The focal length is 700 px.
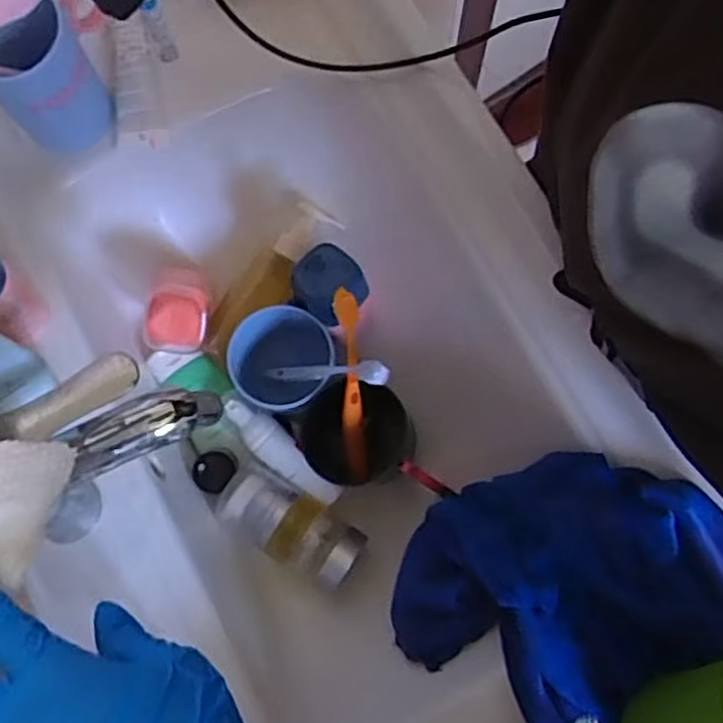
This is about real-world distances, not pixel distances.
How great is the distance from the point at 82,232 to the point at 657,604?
52.6 cm

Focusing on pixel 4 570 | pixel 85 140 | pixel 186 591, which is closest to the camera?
pixel 4 570

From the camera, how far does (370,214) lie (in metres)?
0.64

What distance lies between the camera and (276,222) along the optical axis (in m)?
0.65

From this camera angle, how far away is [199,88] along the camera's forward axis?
0.58 meters

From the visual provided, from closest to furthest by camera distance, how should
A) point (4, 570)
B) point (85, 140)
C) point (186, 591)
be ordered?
1. point (4, 570)
2. point (186, 591)
3. point (85, 140)

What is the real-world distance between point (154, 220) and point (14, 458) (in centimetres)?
38.0

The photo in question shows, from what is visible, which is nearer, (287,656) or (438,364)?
(287,656)

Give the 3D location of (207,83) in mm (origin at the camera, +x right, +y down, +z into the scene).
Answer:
(-127, -230, 579)

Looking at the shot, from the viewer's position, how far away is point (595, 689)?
17.89 inches

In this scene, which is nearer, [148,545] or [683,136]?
[683,136]

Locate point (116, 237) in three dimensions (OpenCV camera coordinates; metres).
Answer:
(-0.216, -0.109, 0.617)

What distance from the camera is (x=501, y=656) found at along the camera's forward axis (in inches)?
19.34

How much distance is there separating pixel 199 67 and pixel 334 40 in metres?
0.13

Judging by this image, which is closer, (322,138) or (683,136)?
(683,136)

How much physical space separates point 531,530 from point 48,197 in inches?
18.14

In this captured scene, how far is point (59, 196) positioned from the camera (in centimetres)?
58.4

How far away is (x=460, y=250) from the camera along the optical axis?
0.63 meters

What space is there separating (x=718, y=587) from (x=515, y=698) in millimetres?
154

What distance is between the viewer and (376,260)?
648mm

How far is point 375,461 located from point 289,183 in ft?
0.89

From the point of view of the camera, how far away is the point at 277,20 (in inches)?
23.92

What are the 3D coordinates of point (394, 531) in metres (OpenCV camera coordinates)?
(0.028, 0.146, 0.603)
